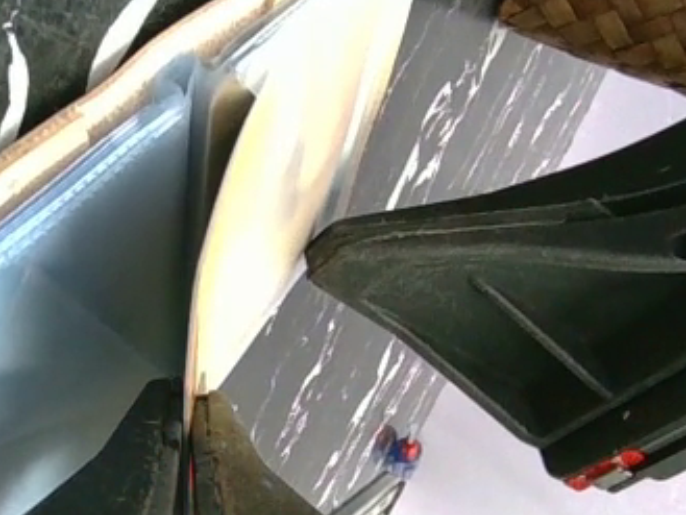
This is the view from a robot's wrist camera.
Measure how far the surface at (236, 36) and the surface at (30, 478) are from each other. (in mm) Just the number.

77

From where this photo was taken, how far away is the surface at (46, 11)? (in mm) Just the number.

103

Estimate the camera's range to the surface at (415, 34). (in mm) Just the number.

243

What's the difference between how far the surface at (630, 234) is and how far the surface at (30, 478) is from the camera? (in mm) Just the number.

73

Does the camera see the surface at (320, 69) at a greater distance than the surface at (236, 36)?

yes

Roughly how far is the surface at (46, 11) from the surface at (630, 234) in the actual scene? (in mm) Just the number.

145

What's the depth of the surface at (564, 178) in this frame? (in mm) Just the number.

224

What distance is there between the surface at (320, 69) and the surface at (415, 34)? (in mm) Just the number.

82

